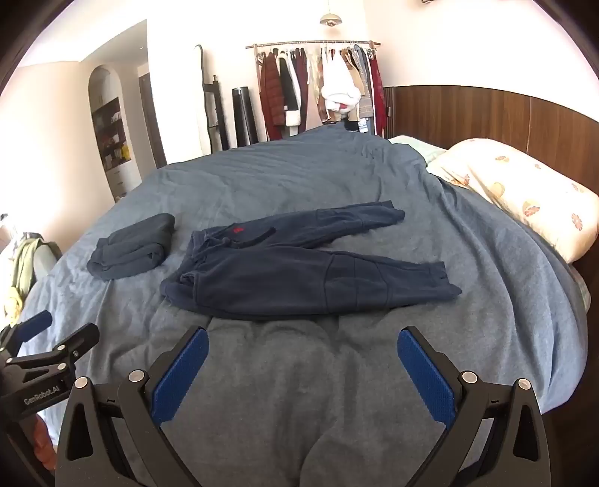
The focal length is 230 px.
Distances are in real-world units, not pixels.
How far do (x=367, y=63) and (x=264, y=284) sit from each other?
180.1 cm

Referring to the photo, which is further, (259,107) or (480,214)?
(259,107)

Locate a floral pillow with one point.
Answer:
(524, 195)

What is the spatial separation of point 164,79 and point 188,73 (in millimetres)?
258

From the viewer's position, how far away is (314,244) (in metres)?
0.444

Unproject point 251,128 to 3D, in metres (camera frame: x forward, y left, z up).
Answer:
(1.704, 0.431, 1.077)

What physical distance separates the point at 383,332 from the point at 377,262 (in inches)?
4.88

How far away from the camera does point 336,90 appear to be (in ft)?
4.189

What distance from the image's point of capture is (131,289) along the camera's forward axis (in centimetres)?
39.4

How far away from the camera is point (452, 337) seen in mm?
225

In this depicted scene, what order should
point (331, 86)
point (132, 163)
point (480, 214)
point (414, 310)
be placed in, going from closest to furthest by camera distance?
1. point (414, 310)
2. point (480, 214)
3. point (331, 86)
4. point (132, 163)

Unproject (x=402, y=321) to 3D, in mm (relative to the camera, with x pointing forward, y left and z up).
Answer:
(264, -124, -81)

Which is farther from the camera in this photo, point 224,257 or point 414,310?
point 224,257

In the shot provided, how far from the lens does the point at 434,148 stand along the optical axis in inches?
34.97

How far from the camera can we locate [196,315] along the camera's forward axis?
1.089ft

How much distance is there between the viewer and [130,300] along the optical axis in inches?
14.47

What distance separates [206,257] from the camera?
16.11 inches

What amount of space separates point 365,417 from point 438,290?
0.198 meters
